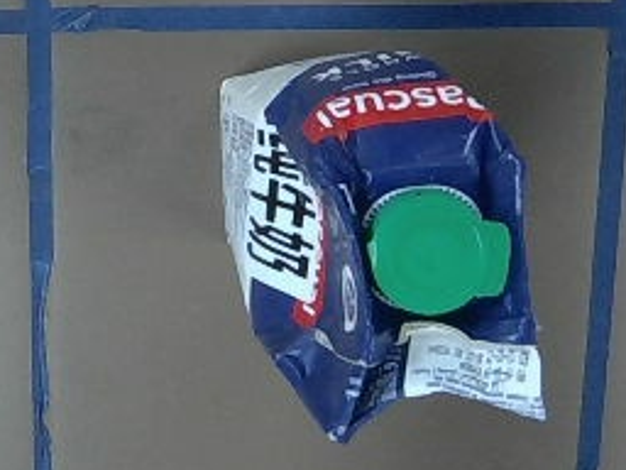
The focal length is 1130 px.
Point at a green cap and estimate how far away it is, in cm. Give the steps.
Position in the image: (436, 255)
Endpoints: (368, 250), (509, 250)
Size in pixels = 509 - 368 = 141 px
Real size ≈ 3.5 cm
Depth = focal length × real size / size in pixels = 1130 × 3.5 / 141 = 28.0 cm
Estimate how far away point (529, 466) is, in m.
0.499
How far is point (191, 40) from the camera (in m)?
0.462
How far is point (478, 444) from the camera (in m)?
0.497
